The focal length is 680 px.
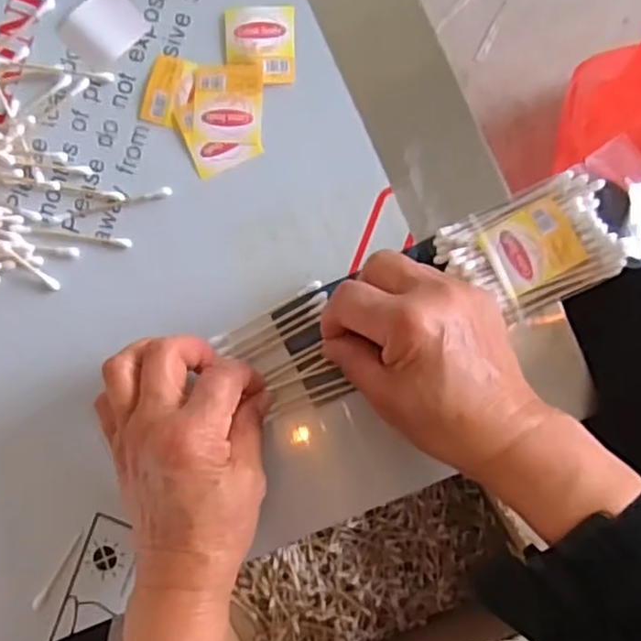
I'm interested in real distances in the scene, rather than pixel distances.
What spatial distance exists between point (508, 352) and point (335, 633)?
0.549m

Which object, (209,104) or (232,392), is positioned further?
(209,104)

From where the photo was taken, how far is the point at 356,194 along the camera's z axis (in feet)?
1.288

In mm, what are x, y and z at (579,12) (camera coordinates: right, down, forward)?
(305, -362, 860)

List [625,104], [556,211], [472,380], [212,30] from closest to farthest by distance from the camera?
[472,380]
[556,211]
[212,30]
[625,104]

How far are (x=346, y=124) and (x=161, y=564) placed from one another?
257 millimetres

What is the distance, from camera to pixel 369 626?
0.746 metres

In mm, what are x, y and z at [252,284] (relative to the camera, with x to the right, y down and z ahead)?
(-40, -20, 394)

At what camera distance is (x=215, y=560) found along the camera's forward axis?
12.41 inches

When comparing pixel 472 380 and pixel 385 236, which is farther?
pixel 385 236

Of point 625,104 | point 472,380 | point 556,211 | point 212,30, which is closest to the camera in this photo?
point 472,380

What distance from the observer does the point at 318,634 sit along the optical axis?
0.763 meters

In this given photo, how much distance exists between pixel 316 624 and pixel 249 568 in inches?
4.00

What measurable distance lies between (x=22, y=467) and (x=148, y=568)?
0.122m

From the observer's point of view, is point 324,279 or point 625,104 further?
point 625,104

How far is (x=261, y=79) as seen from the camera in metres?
0.398

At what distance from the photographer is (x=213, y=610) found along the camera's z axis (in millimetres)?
312

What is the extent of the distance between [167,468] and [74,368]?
117mm

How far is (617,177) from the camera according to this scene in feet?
1.207

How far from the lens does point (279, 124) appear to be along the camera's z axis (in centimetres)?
39.7

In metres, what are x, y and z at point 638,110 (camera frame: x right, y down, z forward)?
(0.265, -0.173, 0.601)

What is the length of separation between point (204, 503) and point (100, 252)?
17.0 centimetres

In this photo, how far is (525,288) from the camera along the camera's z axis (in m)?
0.366
